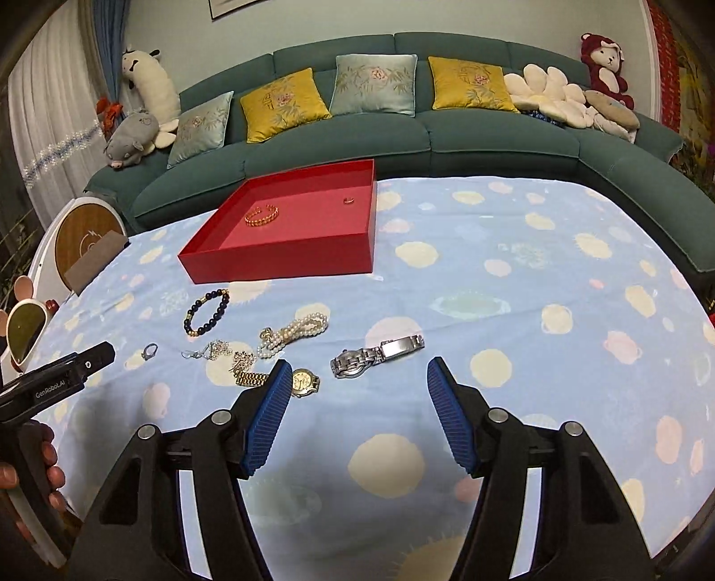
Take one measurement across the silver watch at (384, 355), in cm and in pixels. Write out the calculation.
Real size ≈ 7.4 cm
Edges: (331, 367), (422, 347)
Apparent size = sqrt((422 - 331)^2 + (367 - 347)^2) = 93 px
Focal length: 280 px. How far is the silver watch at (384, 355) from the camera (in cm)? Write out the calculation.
Distance from the camera = focal length * real size / apparent size = 280 * 7.4 / 93 = 22.3 cm
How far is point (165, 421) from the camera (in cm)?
18.3
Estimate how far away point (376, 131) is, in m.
0.88
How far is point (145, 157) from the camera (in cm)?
106.2
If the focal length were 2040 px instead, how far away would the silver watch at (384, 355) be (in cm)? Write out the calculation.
Distance from the camera = focal length * real size / apparent size = 2040 * 7.4 / 93 = 162.3 cm
